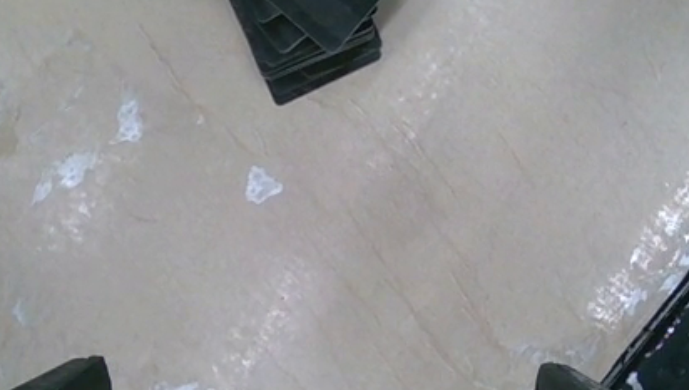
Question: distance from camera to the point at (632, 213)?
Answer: That's 32.2 centimeters.

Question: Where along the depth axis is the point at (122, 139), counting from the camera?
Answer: 34.3 centimeters, roughly.

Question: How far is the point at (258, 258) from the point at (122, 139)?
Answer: I get 8.5 centimeters.

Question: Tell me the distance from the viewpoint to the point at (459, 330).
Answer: 32.7 centimeters, roughly.

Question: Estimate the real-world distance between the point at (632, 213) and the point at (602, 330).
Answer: Close to 5.5 centimeters.

